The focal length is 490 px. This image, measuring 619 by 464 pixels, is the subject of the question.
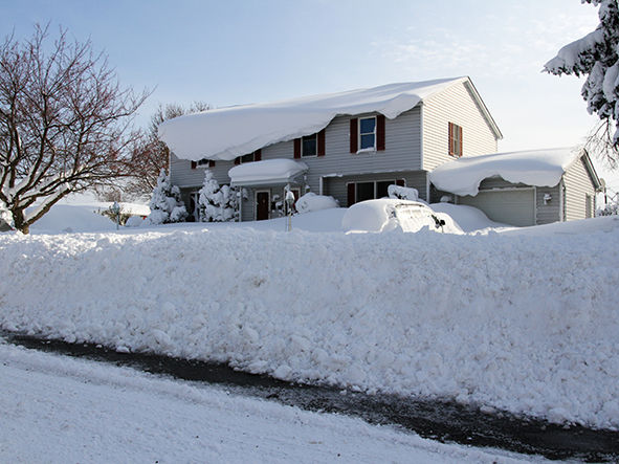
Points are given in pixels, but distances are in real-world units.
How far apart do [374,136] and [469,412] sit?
722 inches

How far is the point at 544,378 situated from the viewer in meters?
5.02

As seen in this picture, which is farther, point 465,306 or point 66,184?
point 66,184

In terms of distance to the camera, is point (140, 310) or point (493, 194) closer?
point (140, 310)

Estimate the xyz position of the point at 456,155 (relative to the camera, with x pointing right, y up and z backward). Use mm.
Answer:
(7295, 3802, -24084)

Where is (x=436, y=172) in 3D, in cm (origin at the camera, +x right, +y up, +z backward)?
(553, 260, -2113)

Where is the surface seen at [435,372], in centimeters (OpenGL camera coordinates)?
(138, -154, -533)

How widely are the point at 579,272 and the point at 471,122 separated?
867 inches

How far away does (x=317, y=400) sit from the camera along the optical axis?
196 inches

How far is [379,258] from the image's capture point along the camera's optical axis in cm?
725

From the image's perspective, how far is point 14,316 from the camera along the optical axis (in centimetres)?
851

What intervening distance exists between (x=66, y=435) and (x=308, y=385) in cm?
240

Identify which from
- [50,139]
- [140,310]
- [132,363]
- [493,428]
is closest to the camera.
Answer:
[493,428]

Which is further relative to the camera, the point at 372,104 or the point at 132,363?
the point at 372,104

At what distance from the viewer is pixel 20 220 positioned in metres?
19.0

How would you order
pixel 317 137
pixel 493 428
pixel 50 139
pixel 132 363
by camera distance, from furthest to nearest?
pixel 317 137, pixel 50 139, pixel 132 363, pixel 493 428

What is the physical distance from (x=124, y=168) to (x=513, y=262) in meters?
17.7

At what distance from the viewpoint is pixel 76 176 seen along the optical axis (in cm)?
1933

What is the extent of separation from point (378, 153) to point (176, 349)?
55.2 ft

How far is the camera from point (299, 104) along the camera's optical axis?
26.1m

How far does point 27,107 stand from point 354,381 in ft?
61.2

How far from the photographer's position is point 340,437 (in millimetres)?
4111

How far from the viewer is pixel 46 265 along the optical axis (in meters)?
9.43
